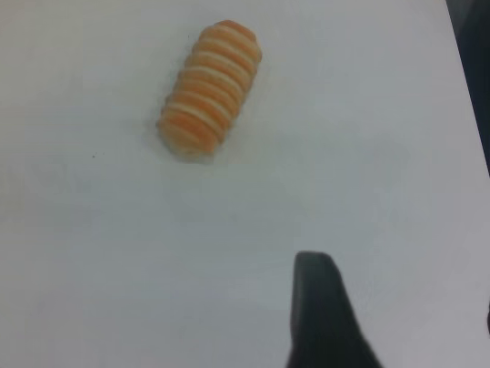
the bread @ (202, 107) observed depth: 45.7 centimeters
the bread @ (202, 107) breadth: 6.1 centimeters
